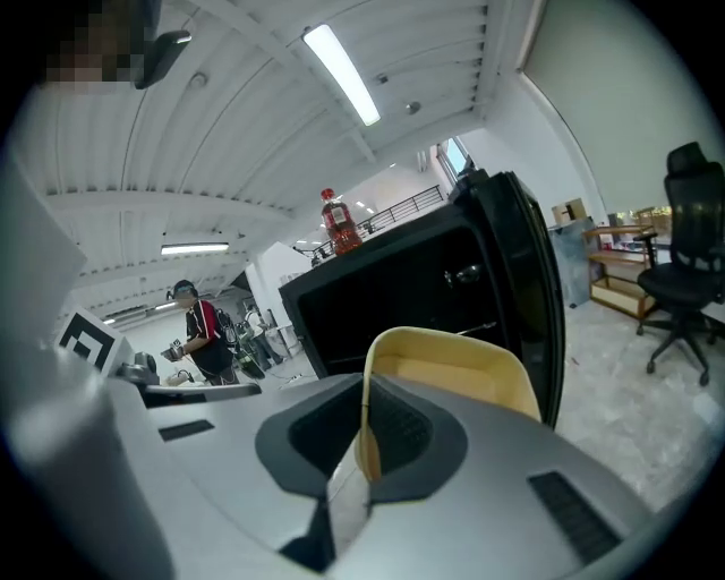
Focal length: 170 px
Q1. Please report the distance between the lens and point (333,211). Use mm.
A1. 274 millimeters

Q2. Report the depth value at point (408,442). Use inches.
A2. 2.6 inches

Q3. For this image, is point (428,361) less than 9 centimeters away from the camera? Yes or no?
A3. No

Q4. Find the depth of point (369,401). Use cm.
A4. 9.8 centimeters

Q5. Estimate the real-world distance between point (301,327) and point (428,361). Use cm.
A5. 23.7 centimeters

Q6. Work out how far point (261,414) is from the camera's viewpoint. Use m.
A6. 0.056 meters

